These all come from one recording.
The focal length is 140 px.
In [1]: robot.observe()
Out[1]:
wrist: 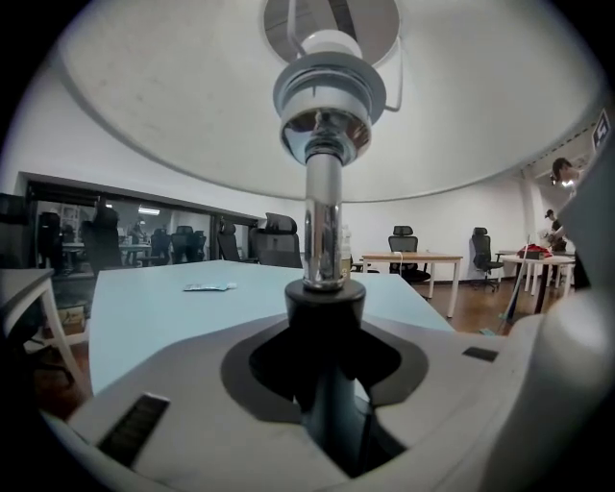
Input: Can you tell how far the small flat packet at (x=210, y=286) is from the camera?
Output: Estimated at 0.39 m.
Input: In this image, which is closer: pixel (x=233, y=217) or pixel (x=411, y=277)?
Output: Pixel (x=411, y=277) is the nearer one.
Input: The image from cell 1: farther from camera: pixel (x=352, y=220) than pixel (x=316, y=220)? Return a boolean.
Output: True
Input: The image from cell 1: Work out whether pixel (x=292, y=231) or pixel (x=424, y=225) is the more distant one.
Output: Looks like pixel (x=424, y=225).
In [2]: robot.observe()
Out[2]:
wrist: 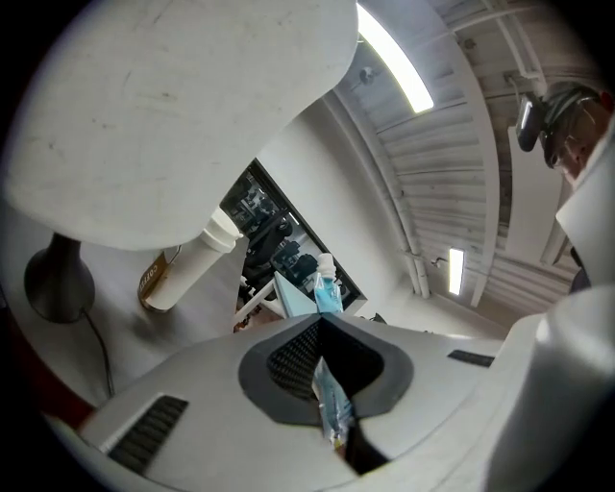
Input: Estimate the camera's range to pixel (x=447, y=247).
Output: About 2.16 m from the camera.
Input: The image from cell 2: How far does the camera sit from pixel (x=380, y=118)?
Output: Somewhere near 1.53 m.
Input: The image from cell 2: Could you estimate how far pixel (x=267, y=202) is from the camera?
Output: I'd estimate 2.12 m.
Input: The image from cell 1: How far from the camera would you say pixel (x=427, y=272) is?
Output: Approximately 1.77 m.
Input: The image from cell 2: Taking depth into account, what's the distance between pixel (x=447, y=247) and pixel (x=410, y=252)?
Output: approx 0.74 m
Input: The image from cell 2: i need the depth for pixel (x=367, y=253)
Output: Pixel (x=367, y=253) sits about 2.76 m away.
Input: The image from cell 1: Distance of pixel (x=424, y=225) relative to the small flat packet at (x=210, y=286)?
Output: Just about 3.35 m.
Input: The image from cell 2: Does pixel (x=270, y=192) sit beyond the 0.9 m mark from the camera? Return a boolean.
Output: True
